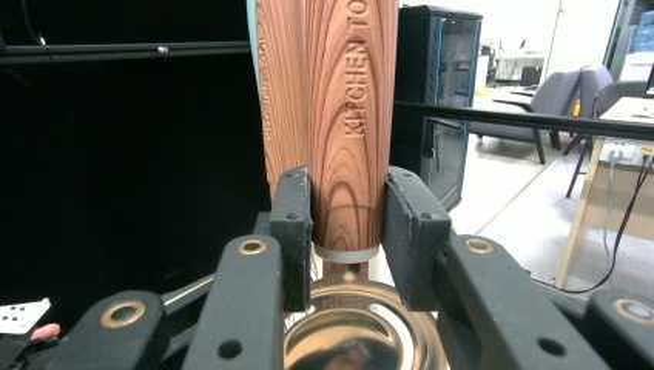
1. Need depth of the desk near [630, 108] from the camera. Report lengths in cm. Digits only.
125
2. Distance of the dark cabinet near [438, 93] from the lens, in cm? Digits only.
154
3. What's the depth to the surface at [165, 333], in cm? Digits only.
6
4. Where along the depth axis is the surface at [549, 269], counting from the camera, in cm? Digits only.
157
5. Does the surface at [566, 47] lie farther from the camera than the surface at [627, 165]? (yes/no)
Yes.
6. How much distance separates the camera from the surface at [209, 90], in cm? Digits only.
114
